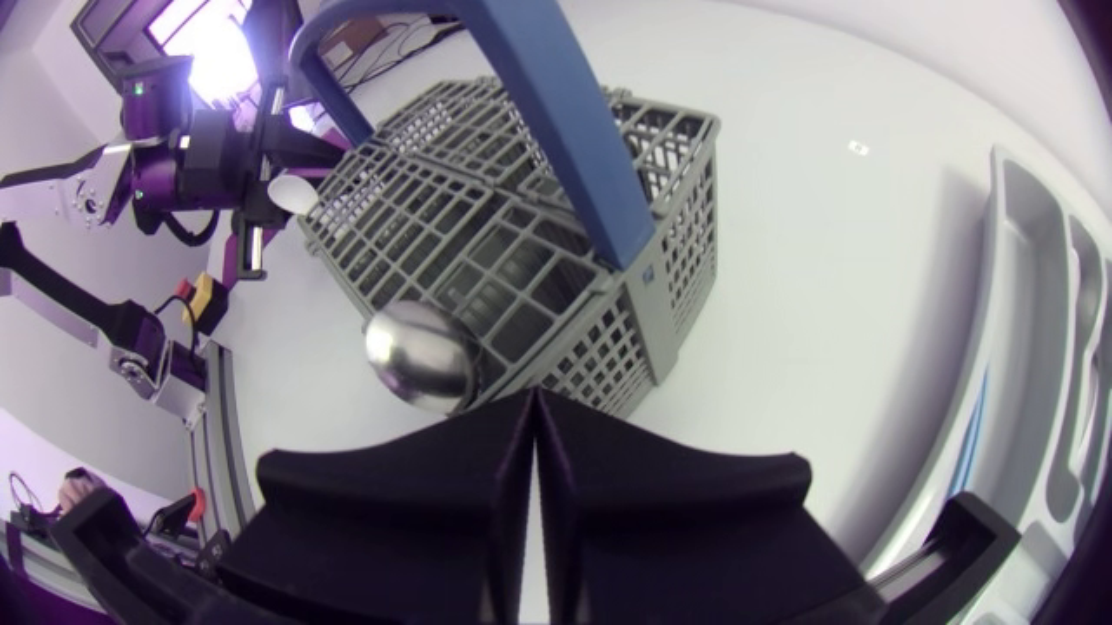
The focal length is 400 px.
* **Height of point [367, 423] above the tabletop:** 0.00 metres
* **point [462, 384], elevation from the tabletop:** 0.13 metres
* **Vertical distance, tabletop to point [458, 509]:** 0.18 metres
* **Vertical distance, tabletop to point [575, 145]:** 0.16 metres
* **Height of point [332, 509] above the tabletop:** 0.18 metres
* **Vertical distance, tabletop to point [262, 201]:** 0.14 metres
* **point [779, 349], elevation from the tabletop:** 0.00 metres
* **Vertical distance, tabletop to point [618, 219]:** 0.13 metres
